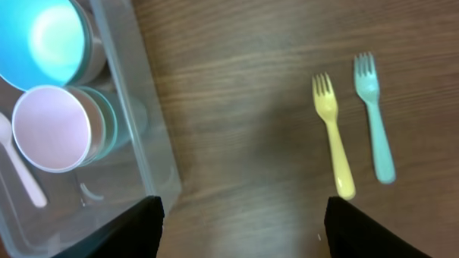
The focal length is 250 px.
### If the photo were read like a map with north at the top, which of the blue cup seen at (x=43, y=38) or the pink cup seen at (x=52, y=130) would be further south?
the pink cup

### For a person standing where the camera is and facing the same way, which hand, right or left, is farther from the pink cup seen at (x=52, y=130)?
right

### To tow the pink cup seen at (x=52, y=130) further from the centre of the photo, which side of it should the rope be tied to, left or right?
left

